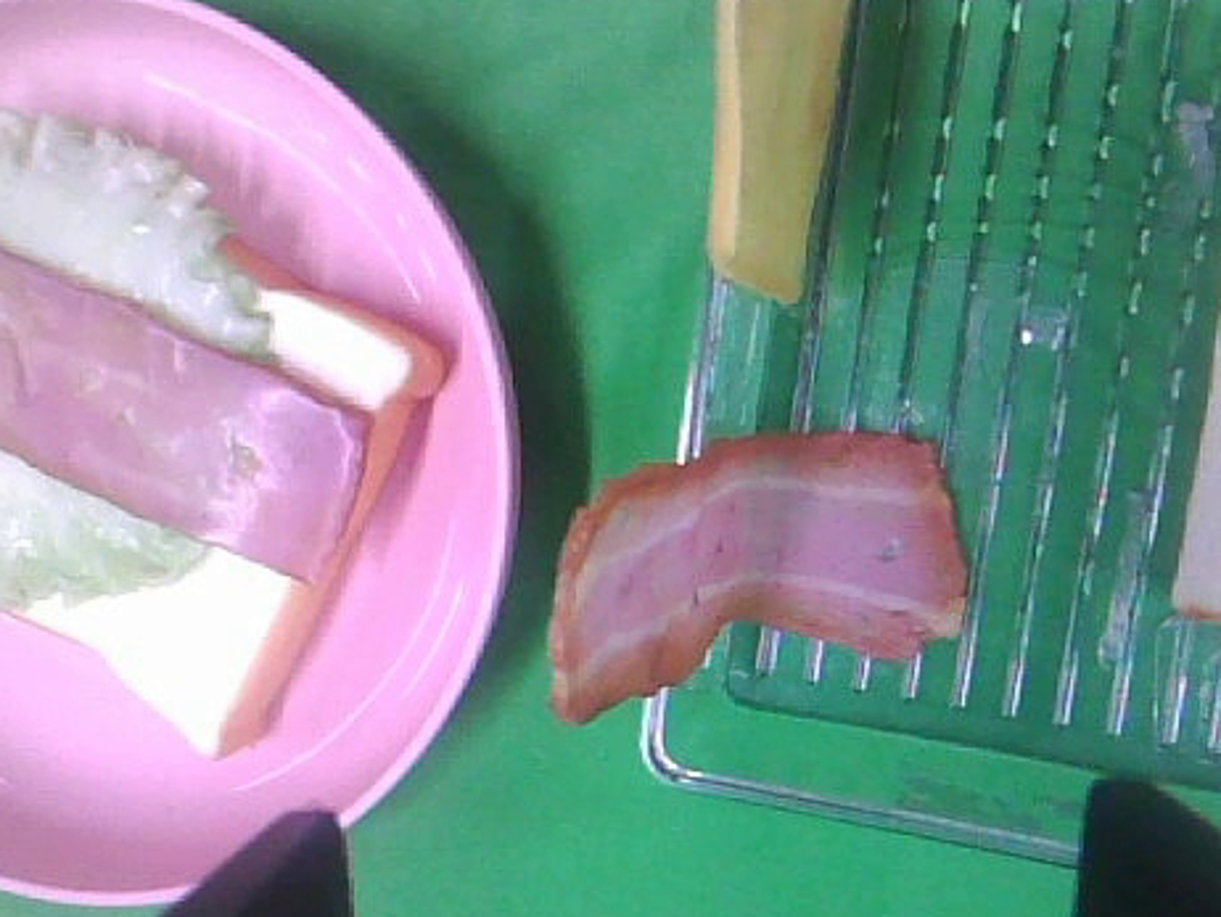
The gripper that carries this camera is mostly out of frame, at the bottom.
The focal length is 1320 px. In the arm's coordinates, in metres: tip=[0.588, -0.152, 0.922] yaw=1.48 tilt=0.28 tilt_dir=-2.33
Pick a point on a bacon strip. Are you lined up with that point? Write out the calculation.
Bacon strip: at (817, 535)
Where the gripper would land: (849, 546)
Gap right in the picture ≈ -0.006 m
Gap up in the picture ≈ 0.001 m
Picture right, in the arm's axes = (cos(yaw), sin(yaw)) = (cos(1.48), sin(1.48)) = (0.091, 0.996)
Picture up, in the arm's axes = (-sin(yaw), cos(yaw)) = (-0.996, 0.091)
Move = gap right * picture right + gap up * picture up = -0.006 * (0.091, 0.996) + 0.001 * (-0.996, 0.091) = (-0.002, -0.006) m
Goal = tip + move = (0.588, -0.152) + (-0.002, -0.006) = (0.586, -0.158) m
Length of the move = sqrt((-0.002)^2 + (-0.006)^2) = 0.006 m
Lined up (within 0.02 m)? 0.006 < 0.02, so yes
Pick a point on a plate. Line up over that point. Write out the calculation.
Plate: at (1, 754)
Where the gripper would land: (849, 546)
Gap right in the picture ≈ -0.209 m
Gap up in the picture ≈ -0.064 m
Picture right, in the arm's axes = (cos(yaw), sin(yaw)) = (cos(1.48), sin(1.48)) = (0.091, 0.996)
Picture up, in the arm's axes = (-sin(yaw), cos(yaw)) = (-0.996, 0.091)
Move = gap right * picture right + gap up * picture up = -0.209 * (0.091, 0.996) + (-0.064) * (-0.996, 0.091) = (0.045, -0.214) m
Goal = tip + move = (0.588, -0.152) + (0.045, -0.214) = (0.633, -0.366) m
Length of the move = sqrt(0.045^2 + (-0.214)^2) = 0.219 m
Lined up already (within 0.02 m)? 0.219 >= 0.02, so no
